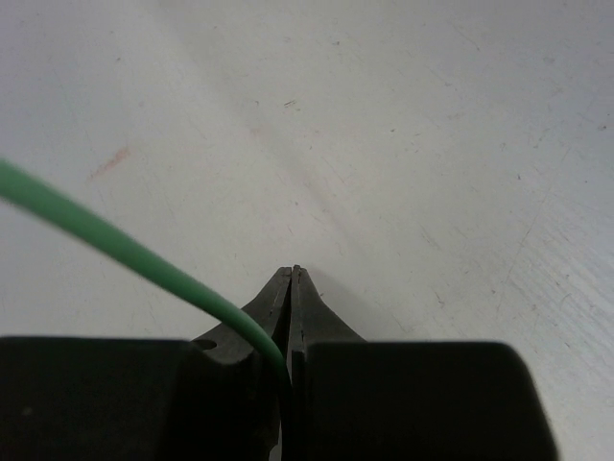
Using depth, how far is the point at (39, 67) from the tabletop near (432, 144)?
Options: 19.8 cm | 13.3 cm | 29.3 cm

29.3 cm

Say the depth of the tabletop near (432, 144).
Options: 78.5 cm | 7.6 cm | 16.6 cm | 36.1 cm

16.6 cm

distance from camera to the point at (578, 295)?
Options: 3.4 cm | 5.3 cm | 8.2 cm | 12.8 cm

12.8 cm

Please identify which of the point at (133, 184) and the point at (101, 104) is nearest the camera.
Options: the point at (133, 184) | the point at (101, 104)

the point at (133, 184)

